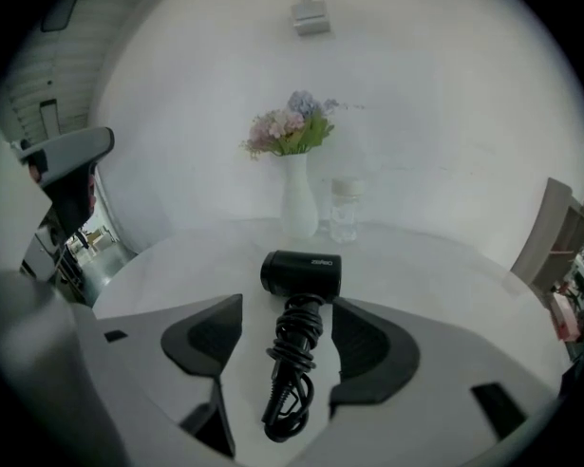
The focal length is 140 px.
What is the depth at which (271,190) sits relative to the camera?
45.1cm

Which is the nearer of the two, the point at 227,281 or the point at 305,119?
the point at 305,119

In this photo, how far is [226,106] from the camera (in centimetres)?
33.2

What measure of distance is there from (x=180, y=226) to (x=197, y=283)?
0.635 metres

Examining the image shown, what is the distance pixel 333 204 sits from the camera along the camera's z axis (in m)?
0.312

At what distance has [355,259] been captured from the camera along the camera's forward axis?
297mm

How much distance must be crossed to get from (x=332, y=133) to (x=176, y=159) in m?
0.647

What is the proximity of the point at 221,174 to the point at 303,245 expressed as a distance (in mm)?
390

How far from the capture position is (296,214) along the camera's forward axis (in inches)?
13.67

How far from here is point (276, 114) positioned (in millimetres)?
229

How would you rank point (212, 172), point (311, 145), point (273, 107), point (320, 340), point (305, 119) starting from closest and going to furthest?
point (320, 340) < point (305, 119) < point (311, 145) < point (273, 107) < point (212, 172)

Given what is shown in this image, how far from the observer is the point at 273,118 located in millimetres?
230

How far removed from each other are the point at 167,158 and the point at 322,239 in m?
0.768

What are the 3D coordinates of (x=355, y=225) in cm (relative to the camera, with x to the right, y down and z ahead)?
(15.1, -1.9, 32.4)

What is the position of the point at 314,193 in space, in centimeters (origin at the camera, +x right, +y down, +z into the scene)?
(6.7, -11.9, 41.2)

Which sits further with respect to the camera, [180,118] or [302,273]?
[180,118]

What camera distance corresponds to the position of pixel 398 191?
33.9 centimetres

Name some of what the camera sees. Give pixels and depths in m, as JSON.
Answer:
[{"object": "hair dryer", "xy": [302, 273], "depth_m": 0.197}]
